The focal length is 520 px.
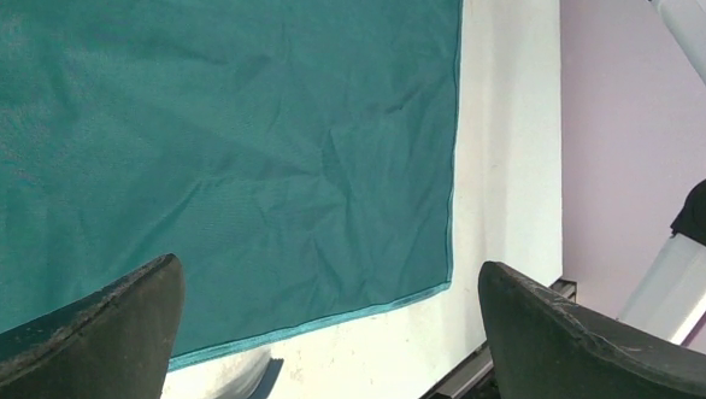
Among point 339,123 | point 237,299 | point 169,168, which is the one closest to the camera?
point 169,168

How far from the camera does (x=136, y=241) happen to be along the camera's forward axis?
29.0cm

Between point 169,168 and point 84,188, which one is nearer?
point 84,188

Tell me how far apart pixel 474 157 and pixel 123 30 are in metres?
0.397

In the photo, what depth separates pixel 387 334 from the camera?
0.480 metres

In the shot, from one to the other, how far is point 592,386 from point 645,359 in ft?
0.035

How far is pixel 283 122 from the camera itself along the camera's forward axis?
14.46 inches

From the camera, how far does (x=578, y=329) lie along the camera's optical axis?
0.093 m

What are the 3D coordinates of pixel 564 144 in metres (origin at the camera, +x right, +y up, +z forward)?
(0.320, 0.084, 0.798)

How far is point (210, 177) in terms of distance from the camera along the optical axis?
325mm

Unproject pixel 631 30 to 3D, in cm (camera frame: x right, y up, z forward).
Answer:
(37.7, 22.8, 71.7)

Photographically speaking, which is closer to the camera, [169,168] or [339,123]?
[169,168]

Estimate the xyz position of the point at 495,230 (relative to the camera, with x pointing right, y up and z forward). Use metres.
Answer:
(0.171, -0.038, 0.630)

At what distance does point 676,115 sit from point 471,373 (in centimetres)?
44.3

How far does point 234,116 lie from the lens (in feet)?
1.101

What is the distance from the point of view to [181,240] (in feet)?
1.024

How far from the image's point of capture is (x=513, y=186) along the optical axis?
658 millimetres

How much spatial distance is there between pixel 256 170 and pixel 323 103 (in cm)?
8.1

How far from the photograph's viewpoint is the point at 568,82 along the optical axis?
774 millimetres

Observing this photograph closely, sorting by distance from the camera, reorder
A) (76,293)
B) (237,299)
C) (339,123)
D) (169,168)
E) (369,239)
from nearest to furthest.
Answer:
(76,293)
(169,168)
(237,299)
(339,123)
(369,239)

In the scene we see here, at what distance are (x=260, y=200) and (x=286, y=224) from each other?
0.030 meters

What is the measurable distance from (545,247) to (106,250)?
0.628 meters

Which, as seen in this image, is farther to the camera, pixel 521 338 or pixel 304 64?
pixel 304 64
